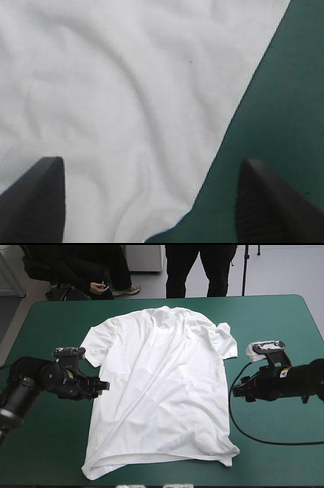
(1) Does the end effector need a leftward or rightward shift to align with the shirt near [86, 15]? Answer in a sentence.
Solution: I'd say left.
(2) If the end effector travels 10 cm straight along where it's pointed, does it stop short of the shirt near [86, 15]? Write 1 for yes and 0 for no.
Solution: 1
